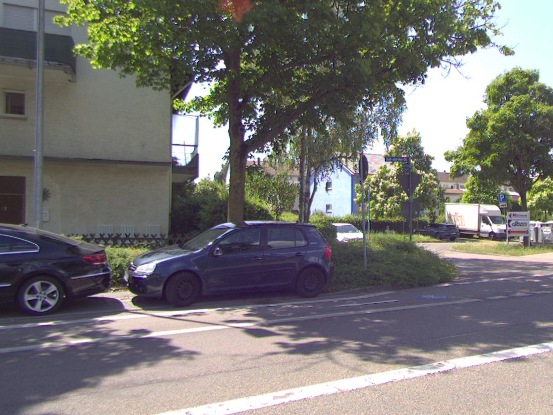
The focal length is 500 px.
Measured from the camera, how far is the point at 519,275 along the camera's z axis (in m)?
12.1

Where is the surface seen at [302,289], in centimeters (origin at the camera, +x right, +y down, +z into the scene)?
(55, 161, 1013)

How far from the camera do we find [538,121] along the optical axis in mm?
24169

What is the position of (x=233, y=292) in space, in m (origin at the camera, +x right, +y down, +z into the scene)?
(-0.83, 1.63, 10.10)

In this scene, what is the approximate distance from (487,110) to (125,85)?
735 inches

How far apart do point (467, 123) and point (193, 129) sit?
612 inches

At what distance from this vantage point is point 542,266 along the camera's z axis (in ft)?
47.7

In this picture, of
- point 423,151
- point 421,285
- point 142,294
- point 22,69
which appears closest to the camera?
point 142,294

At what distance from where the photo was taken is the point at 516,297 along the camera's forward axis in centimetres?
852

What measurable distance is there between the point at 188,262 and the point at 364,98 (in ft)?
21.0

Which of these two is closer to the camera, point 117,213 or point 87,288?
point 87,288

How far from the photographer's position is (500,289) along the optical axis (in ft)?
31.7

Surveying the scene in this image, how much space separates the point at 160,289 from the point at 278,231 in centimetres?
299

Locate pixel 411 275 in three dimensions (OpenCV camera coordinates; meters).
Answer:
(3.28, 1.59, 11.70)

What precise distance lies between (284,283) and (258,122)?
17.4ft

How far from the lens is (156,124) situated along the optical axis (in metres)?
18.6

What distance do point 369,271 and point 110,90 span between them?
11.7 metres

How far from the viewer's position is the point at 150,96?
18.5 m

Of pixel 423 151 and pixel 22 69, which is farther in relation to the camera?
pixel 423 151

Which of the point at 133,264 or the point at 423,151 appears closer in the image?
the point at 133,264

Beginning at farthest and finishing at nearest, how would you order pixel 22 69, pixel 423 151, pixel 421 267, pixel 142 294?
pixel 423 151
pixel 22 69
pixel 421 267
pixel 142 294

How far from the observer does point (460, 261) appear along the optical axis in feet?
56.1

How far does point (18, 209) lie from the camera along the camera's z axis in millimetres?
17350
